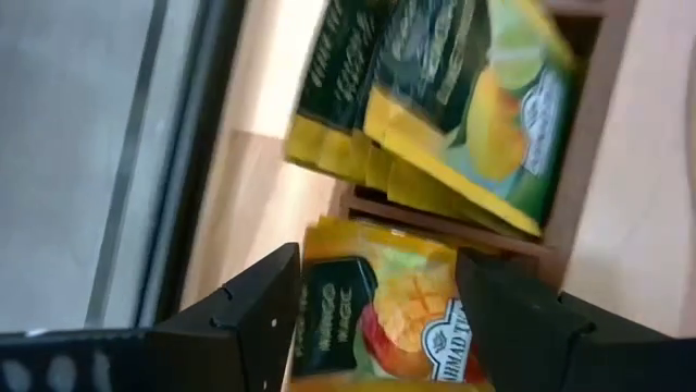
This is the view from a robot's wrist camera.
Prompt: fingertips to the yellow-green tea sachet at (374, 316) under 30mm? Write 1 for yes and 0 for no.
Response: 1

